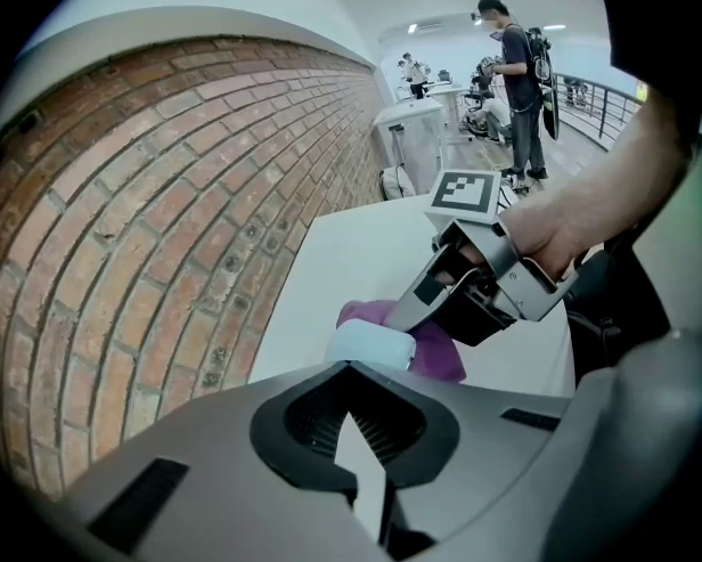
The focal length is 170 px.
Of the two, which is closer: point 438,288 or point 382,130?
point 438,288

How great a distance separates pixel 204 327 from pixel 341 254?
35.2cm

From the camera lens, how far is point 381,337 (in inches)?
5.18

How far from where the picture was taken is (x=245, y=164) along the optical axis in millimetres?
346

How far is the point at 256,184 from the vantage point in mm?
382

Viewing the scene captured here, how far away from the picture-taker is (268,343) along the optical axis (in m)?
0.378

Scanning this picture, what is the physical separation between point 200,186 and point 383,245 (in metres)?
0.428

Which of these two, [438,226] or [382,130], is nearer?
[438,226]

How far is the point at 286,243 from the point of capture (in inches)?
18.85

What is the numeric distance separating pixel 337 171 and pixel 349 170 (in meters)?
0.157

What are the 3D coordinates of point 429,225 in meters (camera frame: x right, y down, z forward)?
(0.187, -0.133, 0.382)

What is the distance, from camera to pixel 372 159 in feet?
4.236

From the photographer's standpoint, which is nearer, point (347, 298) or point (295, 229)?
point (347, 298)

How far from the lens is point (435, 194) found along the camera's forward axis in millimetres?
147

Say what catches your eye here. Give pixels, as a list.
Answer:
- person (520, 80)

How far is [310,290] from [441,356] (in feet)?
1.088

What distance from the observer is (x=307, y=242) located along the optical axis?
0.529m

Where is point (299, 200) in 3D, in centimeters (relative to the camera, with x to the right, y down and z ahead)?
(-17.1, -26.9, 52.7)
